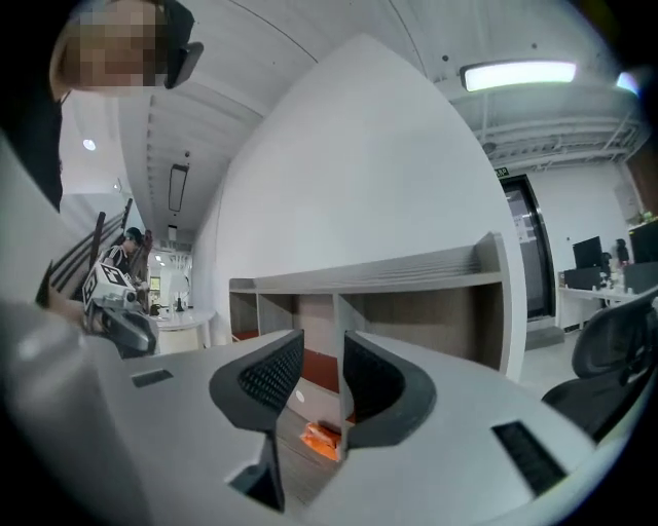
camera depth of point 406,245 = 33 centimeters
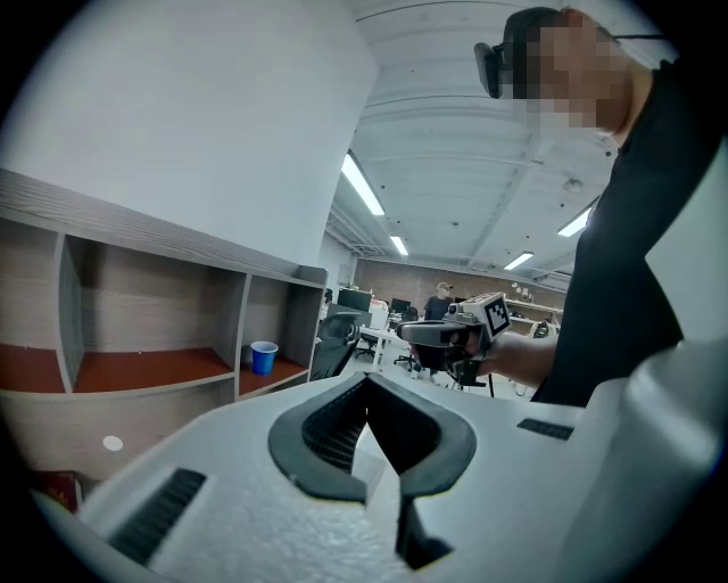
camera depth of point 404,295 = 486 centimeters
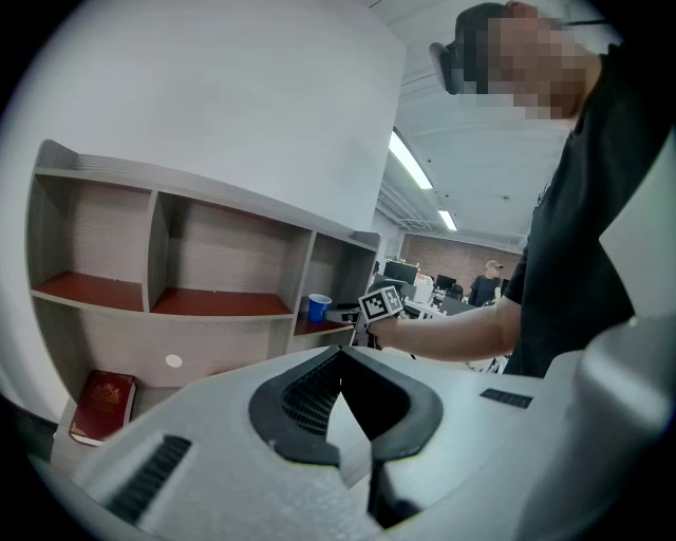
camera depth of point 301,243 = 38 centimeters
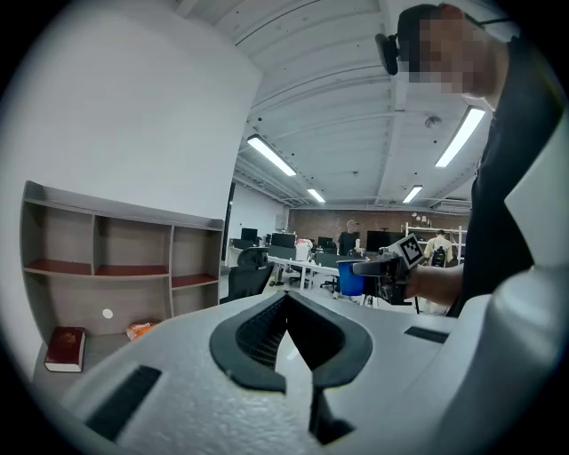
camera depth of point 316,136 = 195 centimeters
